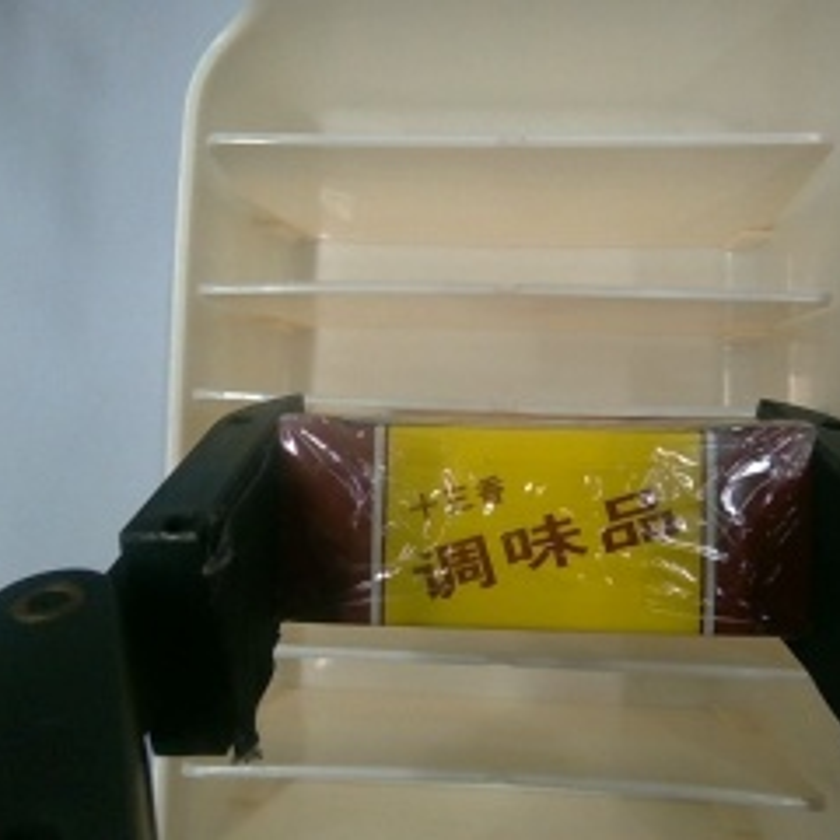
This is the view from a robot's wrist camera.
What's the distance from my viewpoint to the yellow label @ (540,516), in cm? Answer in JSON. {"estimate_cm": 7.6}
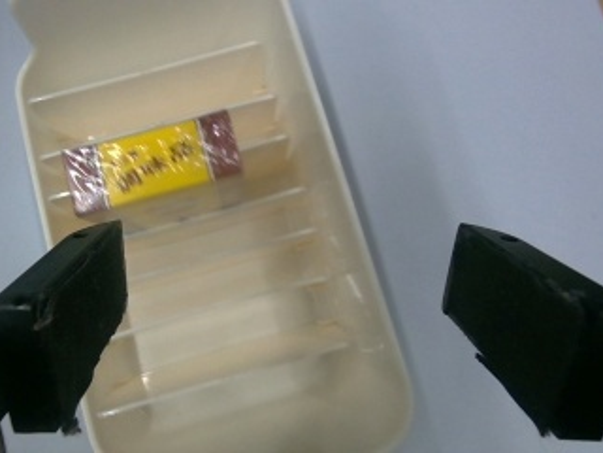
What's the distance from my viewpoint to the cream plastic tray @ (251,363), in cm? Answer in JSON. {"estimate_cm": 24.6}
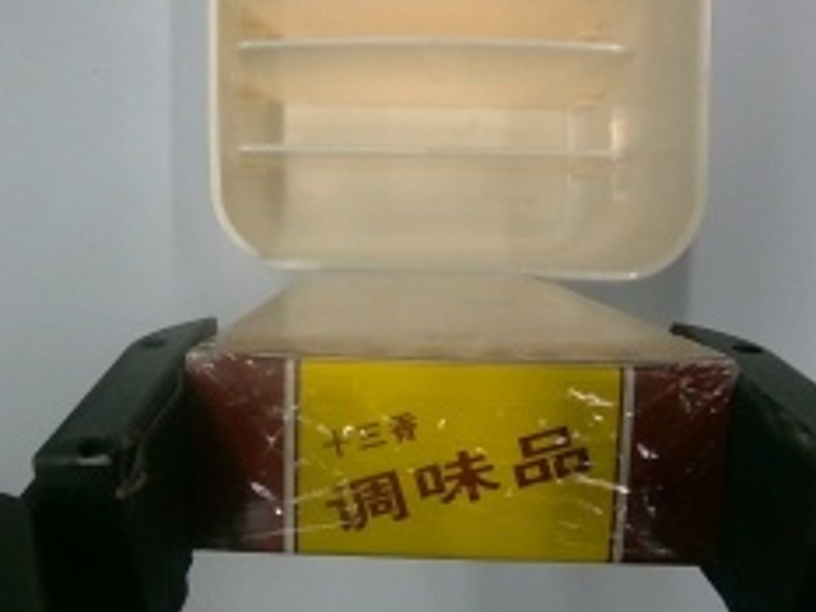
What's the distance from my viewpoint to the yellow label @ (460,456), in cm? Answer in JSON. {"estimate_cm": 8.2}
